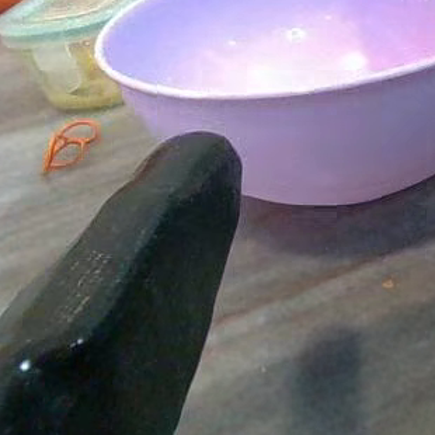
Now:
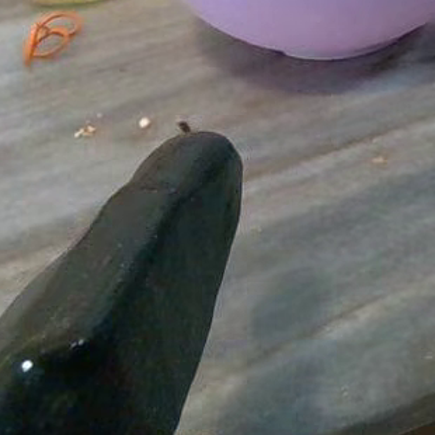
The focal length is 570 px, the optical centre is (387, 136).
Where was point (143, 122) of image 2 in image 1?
hidden
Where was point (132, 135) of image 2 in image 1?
hidden
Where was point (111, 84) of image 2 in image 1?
hidden
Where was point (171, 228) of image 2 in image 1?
on the gripper
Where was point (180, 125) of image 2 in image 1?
hidden
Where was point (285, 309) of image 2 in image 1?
out of view
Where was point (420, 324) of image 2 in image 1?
out of view
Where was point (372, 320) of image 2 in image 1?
out of view
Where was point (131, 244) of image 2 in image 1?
on the gripper
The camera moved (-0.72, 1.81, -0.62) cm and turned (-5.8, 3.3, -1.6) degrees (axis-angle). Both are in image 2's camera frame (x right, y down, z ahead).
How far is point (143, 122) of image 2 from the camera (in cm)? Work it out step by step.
Same point in image 1: hidden, so can't triangulate
Estimated depth: about 19.2 cm
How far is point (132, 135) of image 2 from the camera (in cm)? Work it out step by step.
Same point in image 1: hidden, so can't triangulate
Estimated depth: about 18.6 cm
